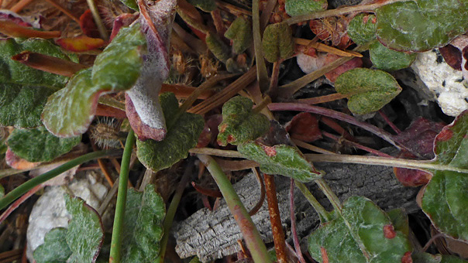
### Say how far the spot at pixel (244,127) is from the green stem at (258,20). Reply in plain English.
Around 27 mm, point to point.

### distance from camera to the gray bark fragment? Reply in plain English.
Somewhere near 113 mm.

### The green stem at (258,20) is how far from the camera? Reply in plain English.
It's 112 mm away.

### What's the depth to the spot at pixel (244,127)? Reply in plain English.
95 mm, roughly.

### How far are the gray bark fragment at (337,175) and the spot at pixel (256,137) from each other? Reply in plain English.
Looks like 25 mm.

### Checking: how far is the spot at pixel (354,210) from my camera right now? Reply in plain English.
Approximately 99 mm.

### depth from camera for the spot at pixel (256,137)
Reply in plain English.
I'd estimate 97 mm.

